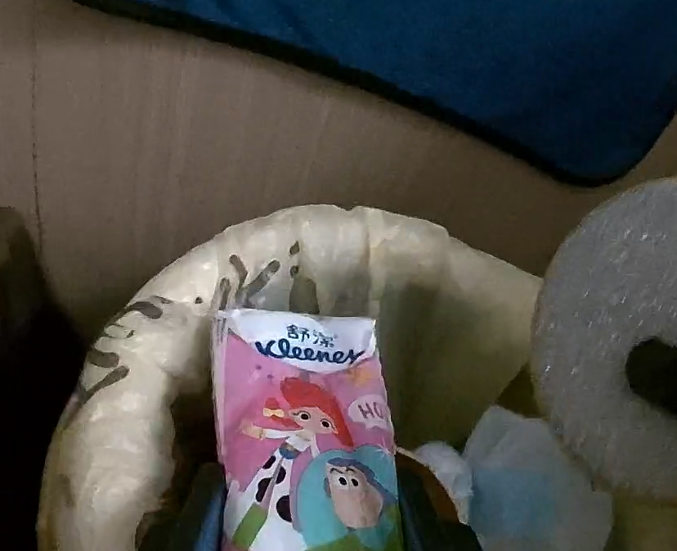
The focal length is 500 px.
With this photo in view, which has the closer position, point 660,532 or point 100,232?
point 660,532

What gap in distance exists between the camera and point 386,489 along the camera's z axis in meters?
0.102

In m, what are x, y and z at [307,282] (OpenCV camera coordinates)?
(-0.012, 0.002, 0.196)

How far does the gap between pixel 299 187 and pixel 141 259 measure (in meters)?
0.091

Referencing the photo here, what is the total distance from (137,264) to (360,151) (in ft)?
0.425

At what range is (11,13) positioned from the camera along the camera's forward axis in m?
0.149

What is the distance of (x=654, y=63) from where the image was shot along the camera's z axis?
23.9 cm

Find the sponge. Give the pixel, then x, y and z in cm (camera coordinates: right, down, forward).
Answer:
(674,332), at (10.0, 1.3, 12.6)

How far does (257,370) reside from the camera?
0.407ft

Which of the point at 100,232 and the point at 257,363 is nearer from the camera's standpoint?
the point at 257,363

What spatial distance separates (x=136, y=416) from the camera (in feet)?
0.373

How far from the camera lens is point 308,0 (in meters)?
0.183

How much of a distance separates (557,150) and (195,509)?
271 mm

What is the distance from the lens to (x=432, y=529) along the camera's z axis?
0.284 feet

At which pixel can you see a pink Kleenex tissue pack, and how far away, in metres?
[307, 472], 0.101 metres

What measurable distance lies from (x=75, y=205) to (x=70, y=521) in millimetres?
165

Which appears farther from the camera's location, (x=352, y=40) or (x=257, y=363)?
(x=352, y=40)

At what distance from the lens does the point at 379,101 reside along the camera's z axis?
0.232m

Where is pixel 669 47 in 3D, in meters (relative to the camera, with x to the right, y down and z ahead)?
(0.197, -0.143, 0.232)

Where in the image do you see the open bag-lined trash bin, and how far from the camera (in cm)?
(111, 357), 13.1 cm
